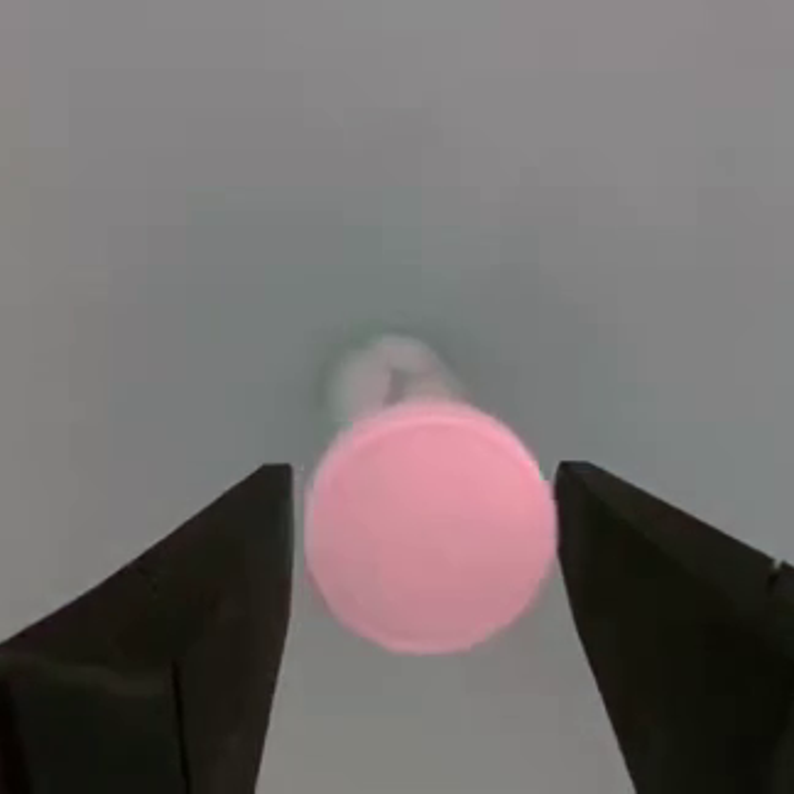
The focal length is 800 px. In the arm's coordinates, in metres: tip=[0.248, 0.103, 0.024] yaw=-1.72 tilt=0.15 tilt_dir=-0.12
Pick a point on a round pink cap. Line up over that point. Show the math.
Round pink cap: pixel (427, 523)
Going straight down, the gripper lands at: (423, 491)
Error right in the image ≈ -0.002 m
Error up in the image ≈ 0.009 m (as if seen from straight overhead; perspective puts the point's pixel below the landing spot)
Image right, in the arm's axes = (cos(yaw), sin(yaw)) = (cos(-1.72), sin(-1.72)) = (-0.149, -0.989)
Image up, in the arm's axes = (-sin(yaw), cos(yaw)) = (0.989, -0.149)
Move = error right · image right + error up · image up = -0.002 · (-0.149, -0.989) + 0.009 · (0.989, -0.149) = (0.009, 0.001) m
New position = tip + move = (0.248, 0.103) + (0.009, 0.001) = (0.257, 0.104) m
Distance to move = √(0.009² + 0.001²) = 0.009 m
Lined up to begin with (within 0.02 m)? 0.009 < 0.02, so yes
